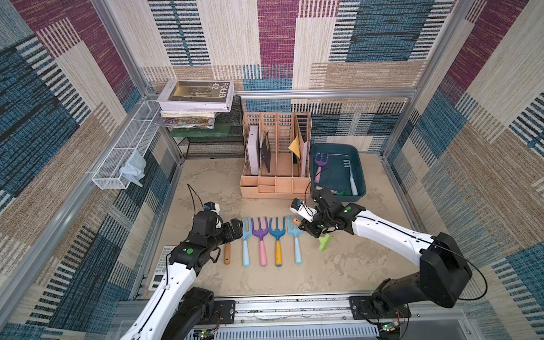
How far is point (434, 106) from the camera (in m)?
0.890
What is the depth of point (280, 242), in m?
0.909
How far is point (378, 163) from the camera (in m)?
1.221
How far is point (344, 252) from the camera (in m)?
0.886
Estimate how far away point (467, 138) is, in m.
0.739
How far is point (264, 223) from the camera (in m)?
0.967
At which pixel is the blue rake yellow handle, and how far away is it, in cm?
(277, 233), 93.6 cm
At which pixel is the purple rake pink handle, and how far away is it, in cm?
(261, 233), 93.3 cm
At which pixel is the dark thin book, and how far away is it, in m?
(265, 148), 1.130 m
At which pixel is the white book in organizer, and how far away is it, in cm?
(253, 145), 98.6 cm
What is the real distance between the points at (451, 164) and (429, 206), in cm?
21.4
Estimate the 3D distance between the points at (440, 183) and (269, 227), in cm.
72.8
